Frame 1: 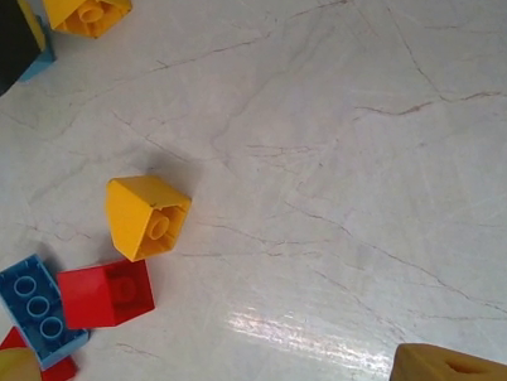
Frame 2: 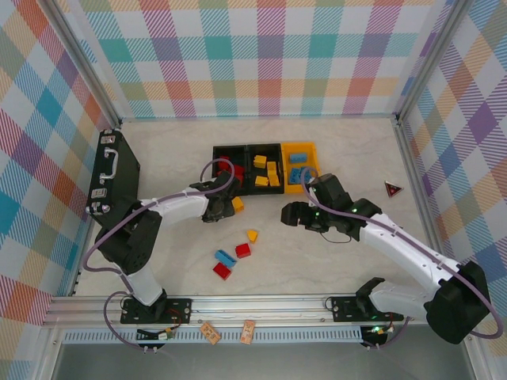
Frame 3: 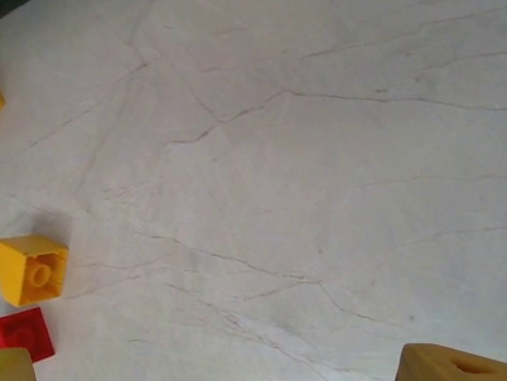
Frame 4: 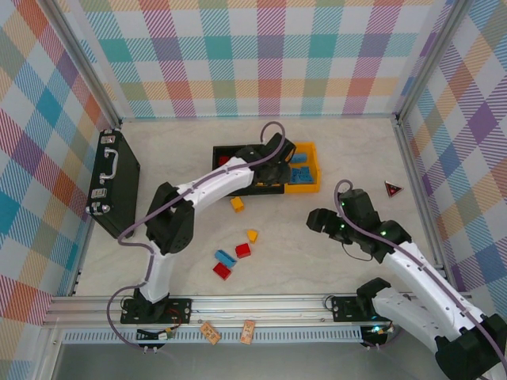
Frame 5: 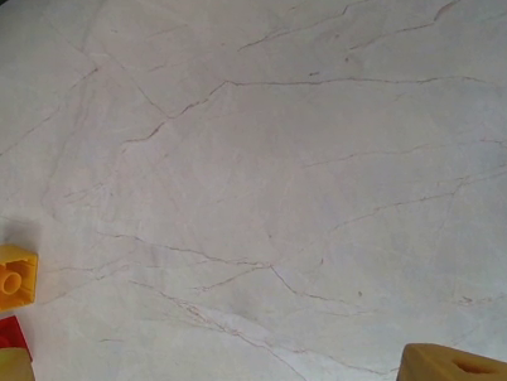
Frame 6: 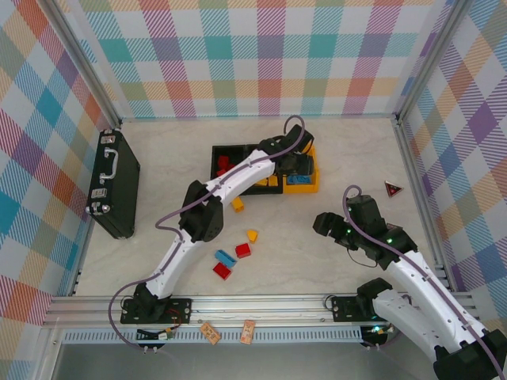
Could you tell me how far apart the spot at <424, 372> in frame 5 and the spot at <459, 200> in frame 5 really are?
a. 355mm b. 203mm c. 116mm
c
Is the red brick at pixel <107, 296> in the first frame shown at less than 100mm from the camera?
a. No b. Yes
a
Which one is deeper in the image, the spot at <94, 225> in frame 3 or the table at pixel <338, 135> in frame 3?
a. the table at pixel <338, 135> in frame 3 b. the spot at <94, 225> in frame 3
b
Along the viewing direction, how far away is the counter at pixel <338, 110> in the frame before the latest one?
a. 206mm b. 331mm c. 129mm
a
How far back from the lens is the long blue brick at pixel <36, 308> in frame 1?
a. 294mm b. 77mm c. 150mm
a
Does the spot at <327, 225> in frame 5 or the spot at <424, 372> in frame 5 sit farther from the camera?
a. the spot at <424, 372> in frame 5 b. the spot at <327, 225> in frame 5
b
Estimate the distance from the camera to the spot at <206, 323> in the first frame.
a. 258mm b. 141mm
a
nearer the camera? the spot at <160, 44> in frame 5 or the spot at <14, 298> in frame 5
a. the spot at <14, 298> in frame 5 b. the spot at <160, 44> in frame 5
b
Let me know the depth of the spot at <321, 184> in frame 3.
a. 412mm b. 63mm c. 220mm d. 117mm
c
